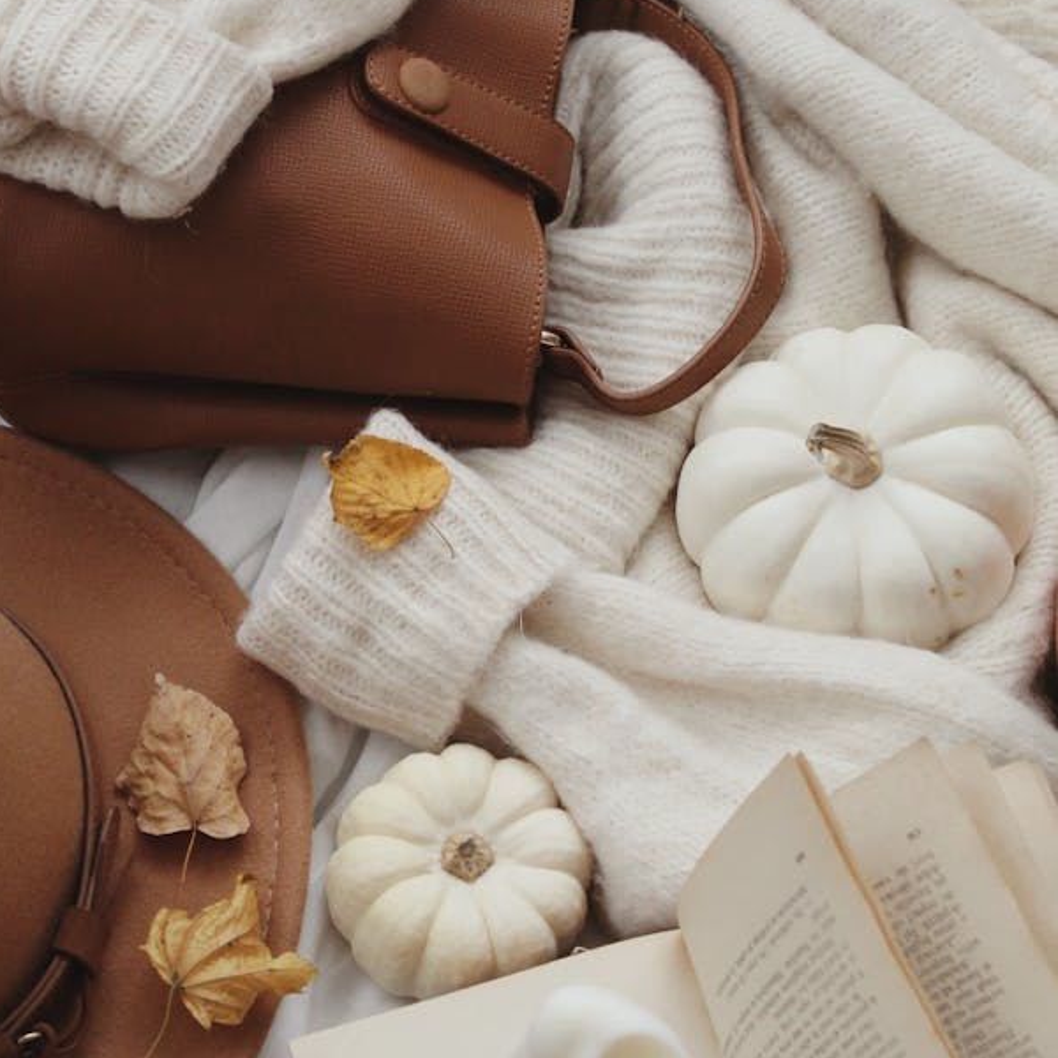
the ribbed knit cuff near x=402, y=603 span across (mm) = 100
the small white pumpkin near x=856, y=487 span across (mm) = 122
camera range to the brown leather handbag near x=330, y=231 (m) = 0.924
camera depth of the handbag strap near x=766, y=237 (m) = 0.949
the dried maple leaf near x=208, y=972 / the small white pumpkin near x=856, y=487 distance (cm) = 27.8
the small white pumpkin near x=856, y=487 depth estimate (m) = 0.925
